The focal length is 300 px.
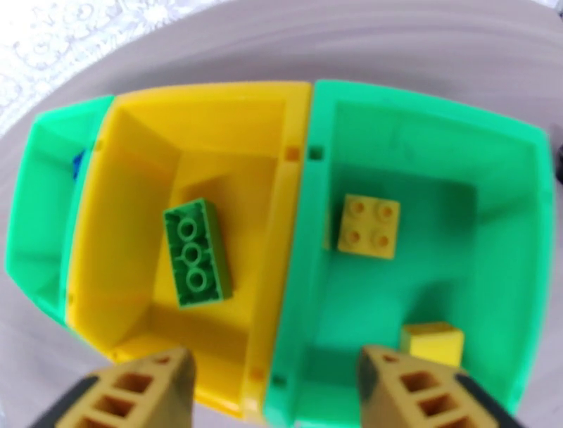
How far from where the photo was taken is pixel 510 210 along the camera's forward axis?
11.5 cm

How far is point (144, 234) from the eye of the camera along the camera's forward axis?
18.4 cm

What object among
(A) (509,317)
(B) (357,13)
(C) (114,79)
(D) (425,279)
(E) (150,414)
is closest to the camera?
(E) (150,414)

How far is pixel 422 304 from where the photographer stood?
15.9 cm

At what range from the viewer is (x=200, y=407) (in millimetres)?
184

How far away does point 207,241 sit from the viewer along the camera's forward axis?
0.180 meters

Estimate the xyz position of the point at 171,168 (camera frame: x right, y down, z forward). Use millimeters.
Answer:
(-77, -35, 202)

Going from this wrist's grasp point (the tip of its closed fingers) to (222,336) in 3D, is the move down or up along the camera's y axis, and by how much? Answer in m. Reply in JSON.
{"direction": "down", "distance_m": 0.031}

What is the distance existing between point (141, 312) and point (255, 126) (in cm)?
14.9

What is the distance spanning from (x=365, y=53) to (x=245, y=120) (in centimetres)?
12.8

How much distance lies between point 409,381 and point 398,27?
25.4 cm

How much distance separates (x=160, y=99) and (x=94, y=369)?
25.4cm

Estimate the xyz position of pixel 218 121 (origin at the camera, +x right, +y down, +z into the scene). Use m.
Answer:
(-0.032, -0.051, 0.150)

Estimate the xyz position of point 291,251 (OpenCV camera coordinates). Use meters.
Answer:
(0.005, 0.013, 0.107)

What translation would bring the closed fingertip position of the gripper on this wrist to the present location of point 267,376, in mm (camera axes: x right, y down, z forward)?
(-7, 13, 12)

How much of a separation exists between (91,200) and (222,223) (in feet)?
0.289

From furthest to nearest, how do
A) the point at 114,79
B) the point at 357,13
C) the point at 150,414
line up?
the point at 114,79 → the point at 357,13 → the point at 150,414

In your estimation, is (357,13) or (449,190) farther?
(357,13)

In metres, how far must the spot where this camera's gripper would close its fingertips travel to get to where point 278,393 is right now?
0.021

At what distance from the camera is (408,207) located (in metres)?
0.170

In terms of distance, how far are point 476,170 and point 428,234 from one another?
2.05 inches

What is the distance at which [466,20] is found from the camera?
180mm

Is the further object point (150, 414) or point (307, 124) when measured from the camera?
point (307, 124)

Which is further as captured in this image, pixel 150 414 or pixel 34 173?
pixel 34 173

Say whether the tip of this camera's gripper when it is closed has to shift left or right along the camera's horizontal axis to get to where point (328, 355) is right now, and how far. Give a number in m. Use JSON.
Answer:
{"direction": "right", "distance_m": 0.029}

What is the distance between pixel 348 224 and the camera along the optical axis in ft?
0.517

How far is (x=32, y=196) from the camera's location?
7.18 inches
